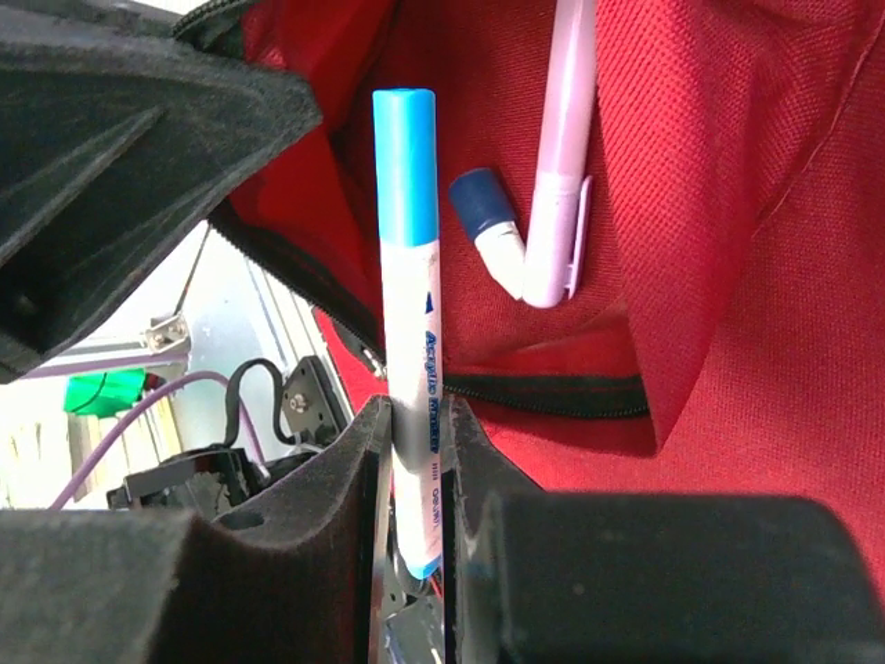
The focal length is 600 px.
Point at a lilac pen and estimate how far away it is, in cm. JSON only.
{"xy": [560, 166], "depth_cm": 18.7}
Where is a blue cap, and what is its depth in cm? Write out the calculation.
Location: (407, 173)
Opposite edges: (403, 89), (408, 245)
Span in pixels = √((408 - 403)² + (245 - 89)²) = 156 px
Physical span ≈ 3.0 cm
Distance from the camera = focal length × physical span / span in pixels = 600 × 3.0 / 156 = 11.5 cm
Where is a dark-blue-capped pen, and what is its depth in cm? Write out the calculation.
Location: (487, 222)
Opposite edges: (474, 244), (514, 225)
Span in pixels = √((514 - 474)² + (244 - 225)²) = 44 px
Physical span ≈ 1.7 cm
Distance from the camera = focal length × physical span / span in pixels = 600 × 1.7 / 44 = 23.2 cm
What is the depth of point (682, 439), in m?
0.185
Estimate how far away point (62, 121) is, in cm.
10.2
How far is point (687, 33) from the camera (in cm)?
10.2
